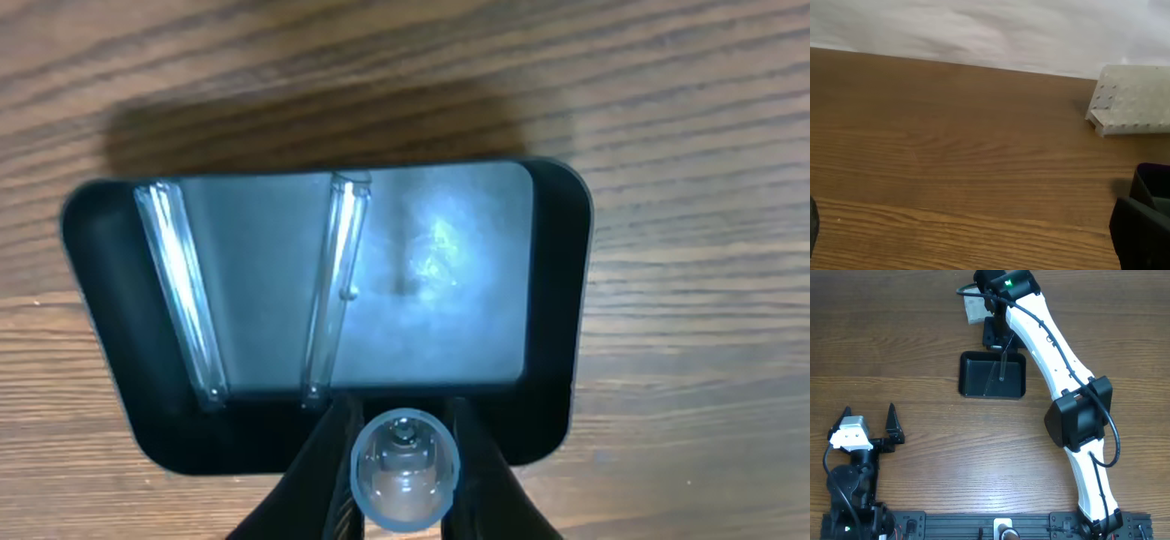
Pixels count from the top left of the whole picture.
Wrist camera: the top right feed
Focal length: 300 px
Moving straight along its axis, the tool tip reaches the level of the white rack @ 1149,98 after 339 millimetres.
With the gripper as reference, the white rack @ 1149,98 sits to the right.
